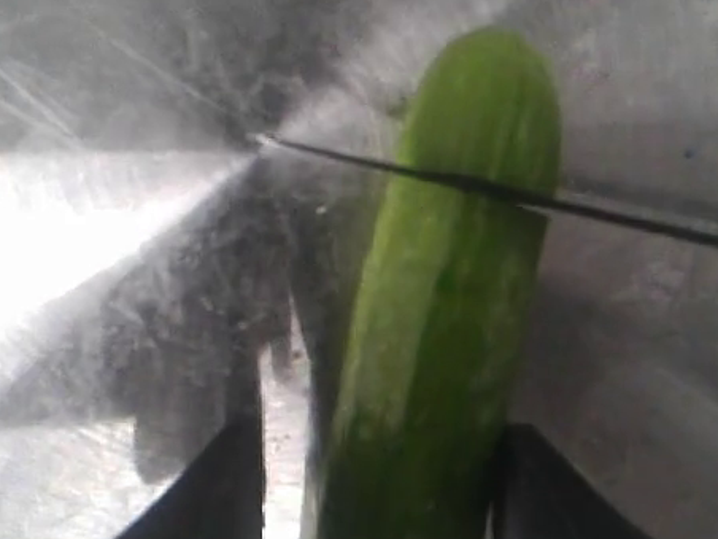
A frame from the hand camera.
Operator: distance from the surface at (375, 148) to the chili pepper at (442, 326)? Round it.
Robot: about 3 centimeters
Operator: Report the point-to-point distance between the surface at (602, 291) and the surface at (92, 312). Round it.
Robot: about 8 centimeters
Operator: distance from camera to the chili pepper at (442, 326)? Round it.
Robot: about 10 centimeters
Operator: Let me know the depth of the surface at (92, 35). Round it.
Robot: about 11 centimeters
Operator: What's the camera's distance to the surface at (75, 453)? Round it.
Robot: about 12 centimeters
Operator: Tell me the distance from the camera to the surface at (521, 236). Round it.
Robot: about 10 centimeters
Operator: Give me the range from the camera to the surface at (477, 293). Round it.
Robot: about 10 centimeters
